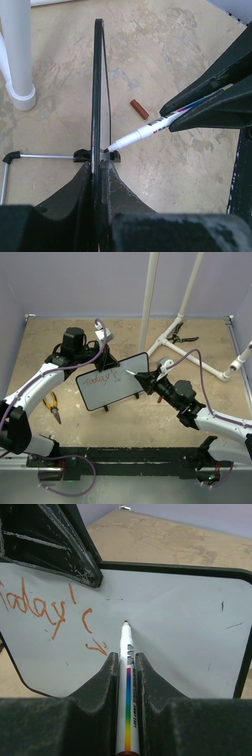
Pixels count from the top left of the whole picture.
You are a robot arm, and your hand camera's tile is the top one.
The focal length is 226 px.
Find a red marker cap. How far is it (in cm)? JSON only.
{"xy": [139, 109], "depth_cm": 40.3}
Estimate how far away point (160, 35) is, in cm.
49.3
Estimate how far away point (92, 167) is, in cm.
12.8
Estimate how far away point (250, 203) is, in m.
0.41
